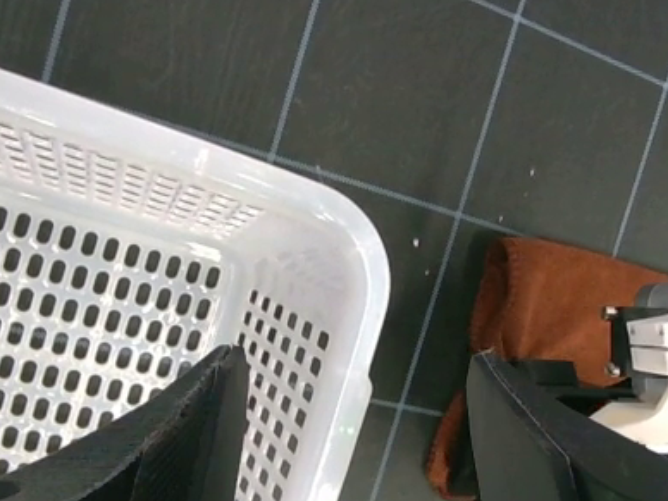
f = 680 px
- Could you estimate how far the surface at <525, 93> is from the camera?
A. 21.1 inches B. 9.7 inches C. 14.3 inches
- C
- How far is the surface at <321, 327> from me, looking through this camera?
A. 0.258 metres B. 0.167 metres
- A
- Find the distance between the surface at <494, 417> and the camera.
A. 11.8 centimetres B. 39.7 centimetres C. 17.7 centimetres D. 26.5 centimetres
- A
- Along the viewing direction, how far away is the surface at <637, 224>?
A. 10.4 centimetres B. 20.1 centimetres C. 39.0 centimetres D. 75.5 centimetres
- C
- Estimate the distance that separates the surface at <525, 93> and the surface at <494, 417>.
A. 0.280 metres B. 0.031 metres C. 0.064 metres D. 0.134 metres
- A
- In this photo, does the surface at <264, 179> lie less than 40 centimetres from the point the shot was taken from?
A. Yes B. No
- A
